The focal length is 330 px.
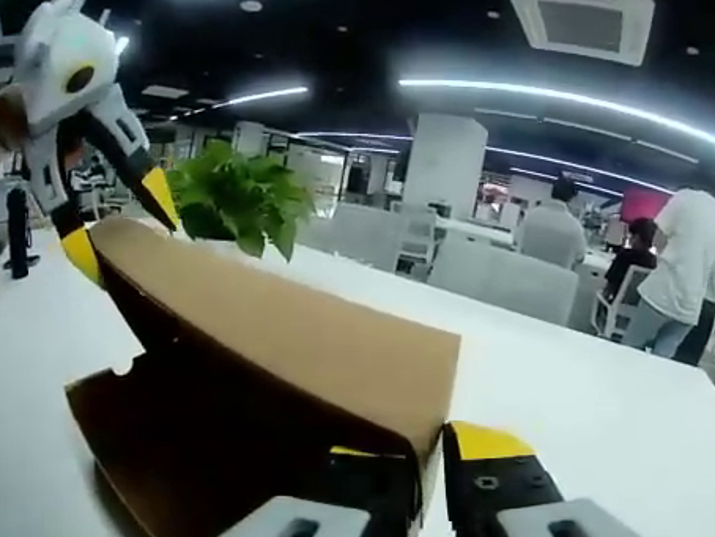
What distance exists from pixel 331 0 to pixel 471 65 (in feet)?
5.520

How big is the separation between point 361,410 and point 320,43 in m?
4.079

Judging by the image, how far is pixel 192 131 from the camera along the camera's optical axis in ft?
18.198

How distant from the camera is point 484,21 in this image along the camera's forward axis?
2153 millimetres

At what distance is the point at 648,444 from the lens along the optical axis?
1.006ft

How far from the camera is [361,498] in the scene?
67 mm

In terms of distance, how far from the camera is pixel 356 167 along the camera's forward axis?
5.231 metres

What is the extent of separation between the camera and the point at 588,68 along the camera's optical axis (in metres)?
2.154

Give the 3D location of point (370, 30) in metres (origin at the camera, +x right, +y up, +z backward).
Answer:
(0.022, 2.433, -2.781)

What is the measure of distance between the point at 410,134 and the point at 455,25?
2.636m

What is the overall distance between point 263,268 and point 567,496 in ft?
2.892

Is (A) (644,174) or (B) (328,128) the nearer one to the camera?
(A) (644,174)

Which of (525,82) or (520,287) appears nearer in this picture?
(520,287)

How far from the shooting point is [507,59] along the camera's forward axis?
263.2 cm

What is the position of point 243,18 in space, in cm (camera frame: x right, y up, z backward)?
(-134.0, 259.5, -262.0)

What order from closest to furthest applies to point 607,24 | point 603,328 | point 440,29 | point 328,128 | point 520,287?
point 520,287 < point 607,24 < point 603,328 < point 440,29 < point 328,128

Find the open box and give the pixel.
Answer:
[205, 425]

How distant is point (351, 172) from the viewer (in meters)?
5.247
